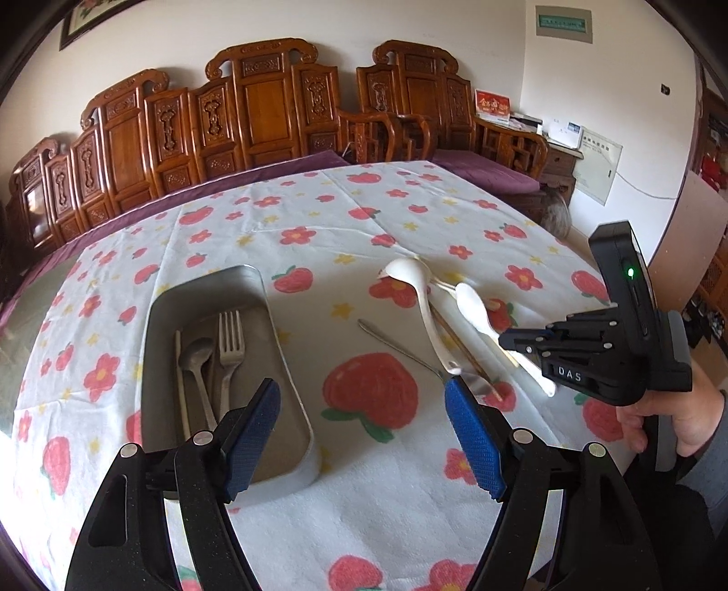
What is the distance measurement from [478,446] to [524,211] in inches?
50.74

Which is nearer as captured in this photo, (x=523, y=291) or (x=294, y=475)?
(x=294, y=475)

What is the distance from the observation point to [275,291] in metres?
0.315

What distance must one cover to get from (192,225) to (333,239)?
302 millimetres

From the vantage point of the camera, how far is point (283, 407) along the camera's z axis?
215 millimetres

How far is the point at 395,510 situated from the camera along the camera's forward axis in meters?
0.157

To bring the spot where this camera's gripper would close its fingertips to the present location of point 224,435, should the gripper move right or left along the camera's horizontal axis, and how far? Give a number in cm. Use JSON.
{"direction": "left", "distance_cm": 4.4}

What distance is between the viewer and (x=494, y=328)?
273 mm

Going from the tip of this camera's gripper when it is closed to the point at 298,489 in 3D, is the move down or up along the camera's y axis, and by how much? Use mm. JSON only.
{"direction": "down", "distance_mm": 89}

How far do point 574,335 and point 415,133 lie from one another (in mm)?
931

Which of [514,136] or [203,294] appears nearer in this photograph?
[203,294]

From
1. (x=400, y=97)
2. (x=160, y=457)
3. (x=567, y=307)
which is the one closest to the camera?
(x=160, y=457)

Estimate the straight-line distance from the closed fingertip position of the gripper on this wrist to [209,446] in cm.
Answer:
7.9

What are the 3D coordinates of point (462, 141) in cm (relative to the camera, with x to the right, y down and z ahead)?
(56.7, -96.8, 132.7)

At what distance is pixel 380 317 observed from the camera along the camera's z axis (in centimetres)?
28.7

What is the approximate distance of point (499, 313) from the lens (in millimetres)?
292

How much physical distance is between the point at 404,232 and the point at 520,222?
9.99 inches

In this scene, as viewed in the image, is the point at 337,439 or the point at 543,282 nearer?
the point at 337,439

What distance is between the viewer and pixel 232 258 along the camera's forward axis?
1.195ft

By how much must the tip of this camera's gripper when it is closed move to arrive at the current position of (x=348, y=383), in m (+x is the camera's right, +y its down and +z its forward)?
(-0.012, 0.028, 0.102)

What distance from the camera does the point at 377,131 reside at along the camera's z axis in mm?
814

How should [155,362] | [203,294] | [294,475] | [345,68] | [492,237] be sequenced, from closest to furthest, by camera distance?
[294,475] → [155,362] → [203,294] → [492,237] → [345,68]

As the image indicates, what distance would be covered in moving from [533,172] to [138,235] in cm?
153.8

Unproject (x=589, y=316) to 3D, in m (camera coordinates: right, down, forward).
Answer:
(0.204, 0.006, 0.191)

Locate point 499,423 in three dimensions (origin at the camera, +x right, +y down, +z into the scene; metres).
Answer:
(0.045, 0.038, 0.080)

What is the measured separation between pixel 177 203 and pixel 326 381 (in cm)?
102.3

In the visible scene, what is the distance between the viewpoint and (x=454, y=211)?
0.476 metres
